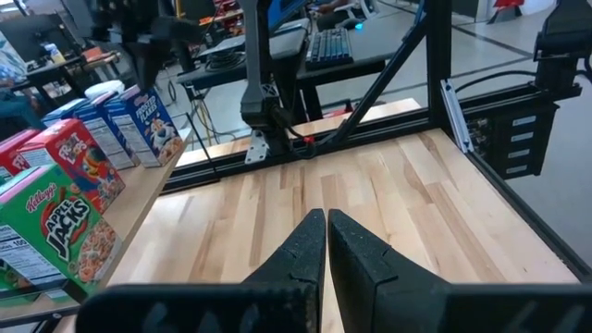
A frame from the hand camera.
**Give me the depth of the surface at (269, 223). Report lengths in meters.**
0.543

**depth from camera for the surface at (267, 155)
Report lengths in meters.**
0.708

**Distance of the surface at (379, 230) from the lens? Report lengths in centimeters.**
46.5

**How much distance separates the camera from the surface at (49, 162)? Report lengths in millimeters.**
373

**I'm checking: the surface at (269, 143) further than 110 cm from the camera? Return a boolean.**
False

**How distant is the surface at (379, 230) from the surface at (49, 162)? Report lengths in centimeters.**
46.1

